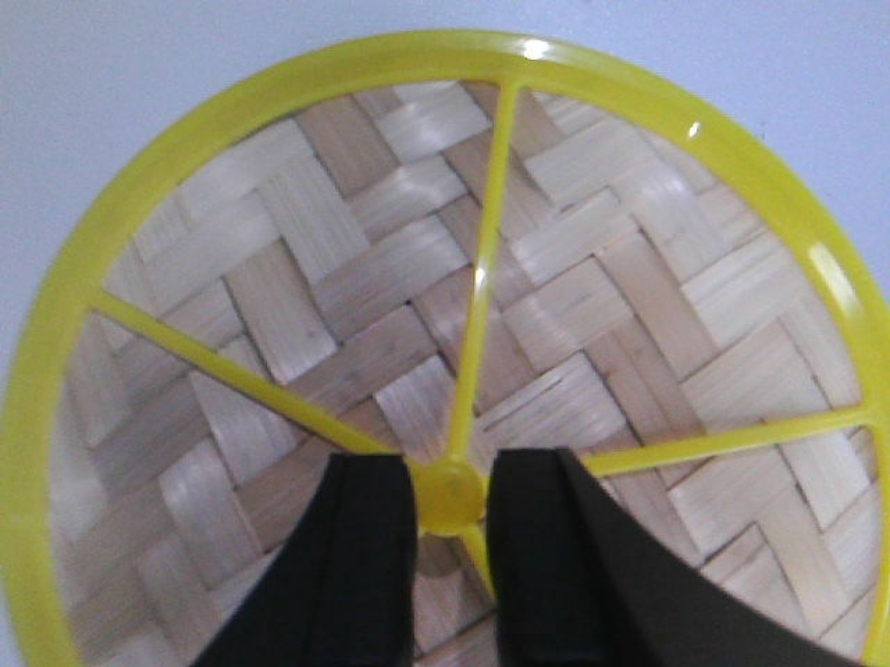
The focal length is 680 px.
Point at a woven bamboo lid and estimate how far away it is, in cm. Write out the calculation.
Position in the image: (276, 325)
Endpoints: (65, 371), (852, 359)
Size in the image = √((852 - 65)² + (371 - 359)²) = 787 px
Real size ≈ 19.6 cm
Distance = focal length · real size / size in the image = 680 · 19.6 / 787 = 16.9 cm
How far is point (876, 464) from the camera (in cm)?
17.1
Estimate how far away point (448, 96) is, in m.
0.193
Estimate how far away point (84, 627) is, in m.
0.152
